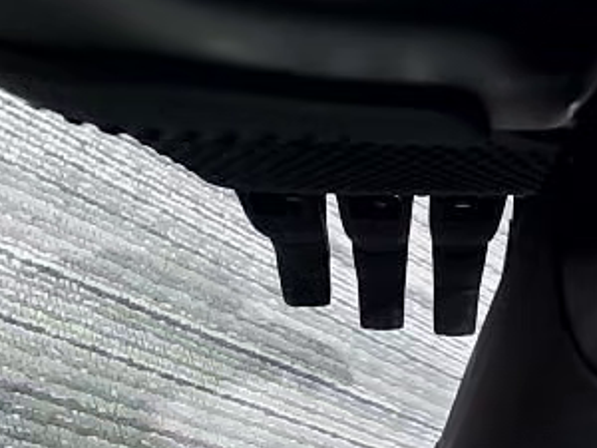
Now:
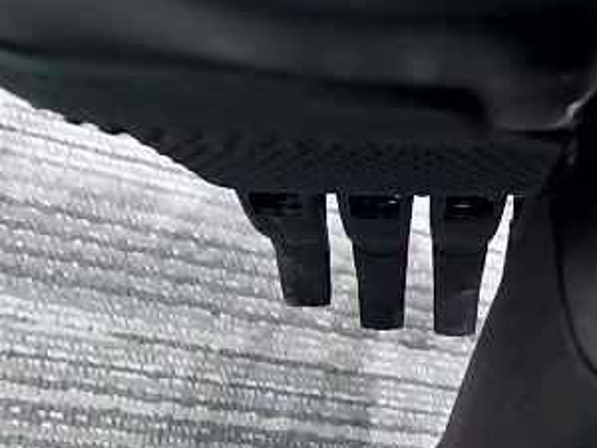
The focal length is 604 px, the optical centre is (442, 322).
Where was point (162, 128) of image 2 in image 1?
on the gripper
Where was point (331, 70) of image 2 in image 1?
on the gripper
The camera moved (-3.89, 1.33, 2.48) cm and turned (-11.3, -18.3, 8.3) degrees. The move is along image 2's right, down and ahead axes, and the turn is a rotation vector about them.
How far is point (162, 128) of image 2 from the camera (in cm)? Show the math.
Match in image 1: it moves with the camera, so can't triangulate
Depth ≈ 6.5 cm
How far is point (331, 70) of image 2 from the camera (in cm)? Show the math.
Match in image 1: it moves with the camera, so can't triangulate
Depth ≈ 5.2 cm
